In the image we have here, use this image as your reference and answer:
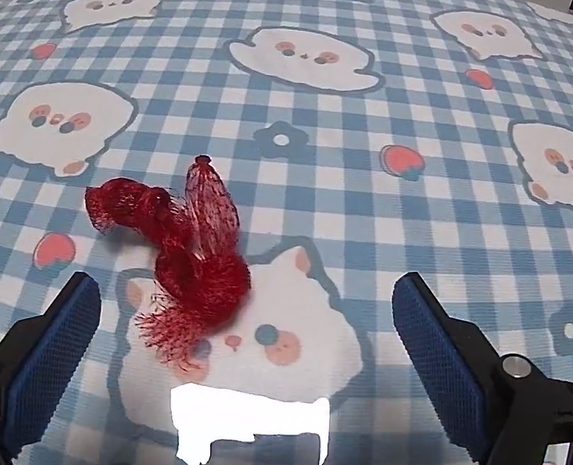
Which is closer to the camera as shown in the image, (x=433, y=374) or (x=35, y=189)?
(x=433, y=374)

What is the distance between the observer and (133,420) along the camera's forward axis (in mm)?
147

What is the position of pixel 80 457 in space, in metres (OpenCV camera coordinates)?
(-0.078, 0.094, 0.135)

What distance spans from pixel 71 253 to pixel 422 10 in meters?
0.338

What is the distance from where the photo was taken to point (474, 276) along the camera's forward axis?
0.189 m

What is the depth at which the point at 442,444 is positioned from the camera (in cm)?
14.7

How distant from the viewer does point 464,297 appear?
0.183 metres

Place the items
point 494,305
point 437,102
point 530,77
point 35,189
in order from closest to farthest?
1. point 494,305
2. point 35,189
3. point 437,102
4. point 530,77

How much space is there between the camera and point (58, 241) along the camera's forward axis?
18.6cm

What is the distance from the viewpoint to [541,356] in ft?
0.546

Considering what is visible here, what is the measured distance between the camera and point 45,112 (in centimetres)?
23.3

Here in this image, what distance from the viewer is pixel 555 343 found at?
0.555 ft

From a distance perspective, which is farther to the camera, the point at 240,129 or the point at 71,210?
the point at 240,129

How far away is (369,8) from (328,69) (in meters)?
0.106

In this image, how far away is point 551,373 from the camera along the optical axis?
161 mm

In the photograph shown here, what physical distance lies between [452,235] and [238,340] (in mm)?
116

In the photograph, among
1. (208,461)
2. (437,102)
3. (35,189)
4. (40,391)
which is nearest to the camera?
(40,391)

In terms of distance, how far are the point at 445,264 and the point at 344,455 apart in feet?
0.326

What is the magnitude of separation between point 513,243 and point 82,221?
0.733ft

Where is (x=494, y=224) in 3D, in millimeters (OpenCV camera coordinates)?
(112, -1, 204)

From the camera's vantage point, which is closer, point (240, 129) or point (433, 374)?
point (433, 374)

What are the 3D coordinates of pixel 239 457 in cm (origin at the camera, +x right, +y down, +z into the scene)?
(-1.6, 8.7, 14.3)

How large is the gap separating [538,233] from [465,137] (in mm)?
76
